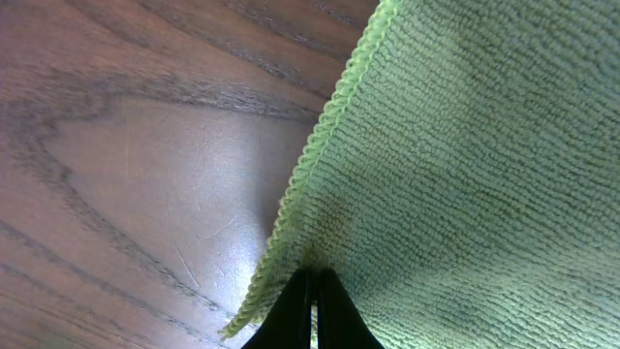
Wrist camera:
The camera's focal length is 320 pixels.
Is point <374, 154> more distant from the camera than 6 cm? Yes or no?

Yes.

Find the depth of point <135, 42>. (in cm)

8.4

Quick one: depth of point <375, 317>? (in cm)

9.7

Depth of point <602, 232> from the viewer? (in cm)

8.2

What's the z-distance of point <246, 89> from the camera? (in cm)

8.4

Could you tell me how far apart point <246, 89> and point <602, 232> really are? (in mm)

101

